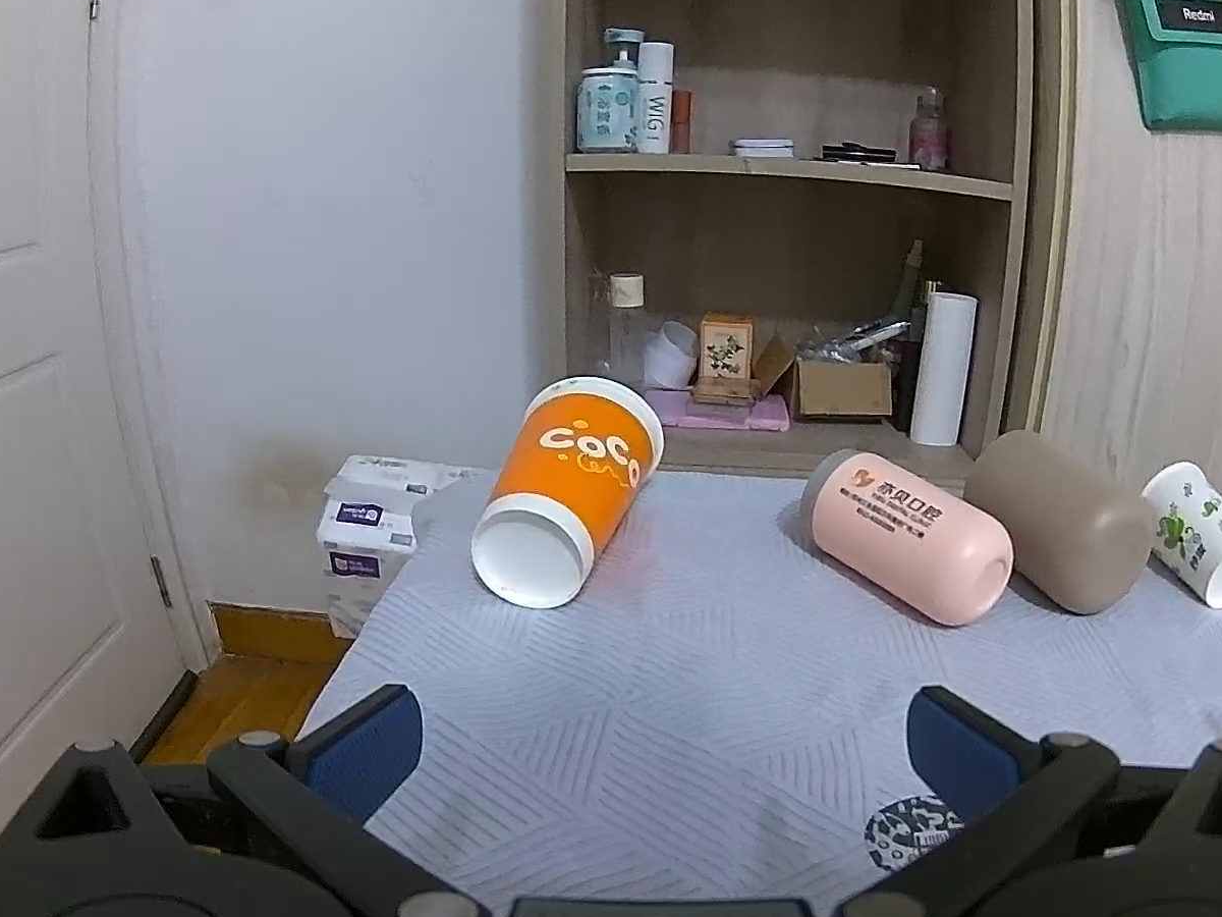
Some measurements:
Toward the taupe cup near <1060, 519>: must the pale patterned cloth near <699, 702> shift left or right in the frame? Right
To get to the pale patterned cloth near <699, 702> in this view, which way must the pink cup near <912, 534> slide, left or right? Left
Is the pink cup near <912, 534> more than 3 cm wide from edge to edge? Return a boolean. True
In the image, going from the pink cup near <912, 534> to the pale patterned cloth near <699, 702>, is the direction up or down? Down
To get the taupe cup near <1060, 519> onto the pale patterned cloth near <699, 702>, is the required image direction down or up? Down
